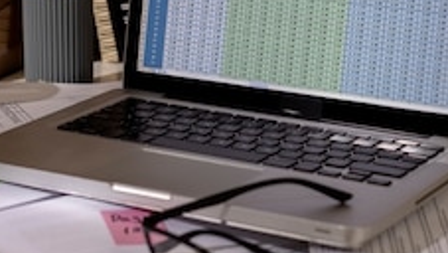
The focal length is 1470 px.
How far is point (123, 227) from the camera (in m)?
1.12
